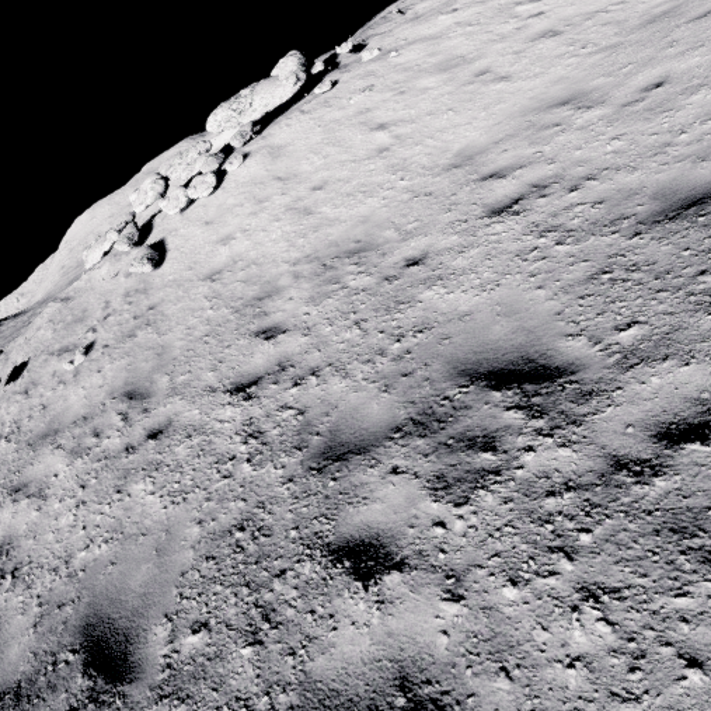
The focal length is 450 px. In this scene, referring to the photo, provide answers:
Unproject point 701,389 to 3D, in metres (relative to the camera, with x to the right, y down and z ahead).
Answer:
(2.26, 0.22, 2.75)

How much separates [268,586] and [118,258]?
11314 millimetres

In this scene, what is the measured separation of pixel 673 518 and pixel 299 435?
3376 mm

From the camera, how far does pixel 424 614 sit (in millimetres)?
2626

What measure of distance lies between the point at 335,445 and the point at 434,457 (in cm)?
111

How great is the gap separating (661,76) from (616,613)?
23.8ft

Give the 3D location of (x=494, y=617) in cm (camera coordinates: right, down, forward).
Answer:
(79, 149, 241)

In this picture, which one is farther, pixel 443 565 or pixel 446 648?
pixel 443 565

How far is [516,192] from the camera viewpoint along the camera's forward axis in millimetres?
6073

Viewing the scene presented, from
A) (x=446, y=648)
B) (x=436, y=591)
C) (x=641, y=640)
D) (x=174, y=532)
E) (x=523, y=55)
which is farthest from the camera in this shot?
(x=523, y=55)

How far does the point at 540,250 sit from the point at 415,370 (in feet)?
6.62

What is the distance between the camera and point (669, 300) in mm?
3438

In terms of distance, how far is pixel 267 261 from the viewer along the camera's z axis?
28.3 ft

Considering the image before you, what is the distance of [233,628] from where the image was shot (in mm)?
3265

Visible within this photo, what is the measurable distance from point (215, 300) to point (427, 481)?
20.2ft

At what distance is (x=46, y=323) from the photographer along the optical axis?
38.5ft

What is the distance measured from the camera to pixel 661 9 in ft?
25.6

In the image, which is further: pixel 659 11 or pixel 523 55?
pixel 523 55

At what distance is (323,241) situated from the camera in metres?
8.12

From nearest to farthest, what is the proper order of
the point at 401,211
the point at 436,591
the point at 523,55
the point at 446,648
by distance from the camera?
1. the point at 446,648
2. the point at 436,591
3. the point at 401,211
4. the point at 523,55

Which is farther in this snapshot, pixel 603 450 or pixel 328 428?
pixel 328 428

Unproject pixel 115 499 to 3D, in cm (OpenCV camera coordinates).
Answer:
(-281, 172, 543)

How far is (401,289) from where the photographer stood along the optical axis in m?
5.83
